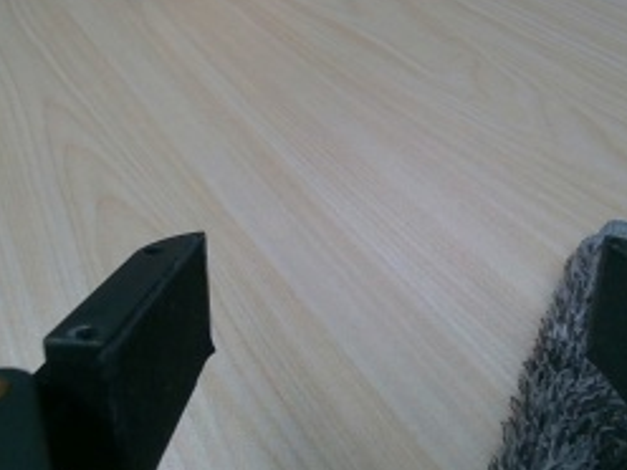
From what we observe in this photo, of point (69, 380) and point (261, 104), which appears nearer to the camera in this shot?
point (69, 380)

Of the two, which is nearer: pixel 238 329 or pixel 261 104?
pixel 238 329

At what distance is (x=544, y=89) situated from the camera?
245 millimetres

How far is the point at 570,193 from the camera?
20.1 centimetres

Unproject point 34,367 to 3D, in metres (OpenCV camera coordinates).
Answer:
(-0.085, 0.041, 0.173)

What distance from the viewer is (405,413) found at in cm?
15.2

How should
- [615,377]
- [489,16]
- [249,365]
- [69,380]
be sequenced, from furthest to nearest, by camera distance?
[489,16]
[249,365]
[615,377]
[69,380]

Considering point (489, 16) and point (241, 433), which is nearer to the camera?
point (241, 433)

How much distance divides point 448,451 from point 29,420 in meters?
0.113

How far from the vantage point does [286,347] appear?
17.0cm

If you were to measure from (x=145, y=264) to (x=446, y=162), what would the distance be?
6.20 inches

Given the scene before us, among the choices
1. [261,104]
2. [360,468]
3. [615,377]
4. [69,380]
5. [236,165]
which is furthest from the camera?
[261,104]

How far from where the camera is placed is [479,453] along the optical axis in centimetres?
14.3

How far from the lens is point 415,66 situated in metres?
0.266

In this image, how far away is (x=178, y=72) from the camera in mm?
281

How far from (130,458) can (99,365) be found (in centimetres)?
1.4

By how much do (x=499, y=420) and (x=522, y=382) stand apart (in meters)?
0.013

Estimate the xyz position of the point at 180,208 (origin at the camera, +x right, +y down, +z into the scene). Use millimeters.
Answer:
(-51, -10, 215)

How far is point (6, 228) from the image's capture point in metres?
0.215

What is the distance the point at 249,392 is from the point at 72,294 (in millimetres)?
74

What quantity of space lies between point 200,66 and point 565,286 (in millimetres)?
208

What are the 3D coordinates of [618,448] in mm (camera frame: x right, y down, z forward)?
(71, 50, 124)

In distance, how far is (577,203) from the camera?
19.7 centimetres
